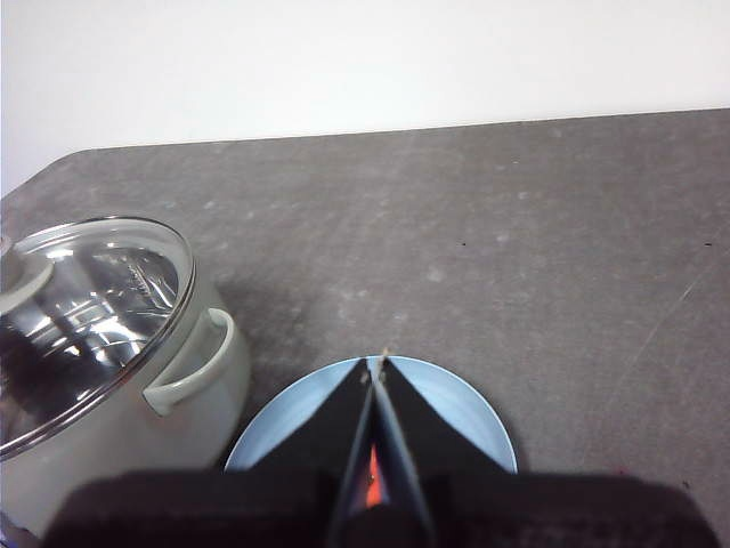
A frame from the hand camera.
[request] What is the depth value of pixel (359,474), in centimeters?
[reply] 10.2 cm.
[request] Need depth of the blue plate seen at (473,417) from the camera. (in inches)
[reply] 14.7 in.
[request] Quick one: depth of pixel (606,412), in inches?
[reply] Roughly 14.6 in.
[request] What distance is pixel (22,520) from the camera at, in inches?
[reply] Roughly 11.3 in from the viewpoint.
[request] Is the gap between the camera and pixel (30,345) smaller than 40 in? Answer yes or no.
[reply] yes
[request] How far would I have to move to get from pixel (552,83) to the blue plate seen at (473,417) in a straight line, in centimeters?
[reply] It comes to 51.6 cm.
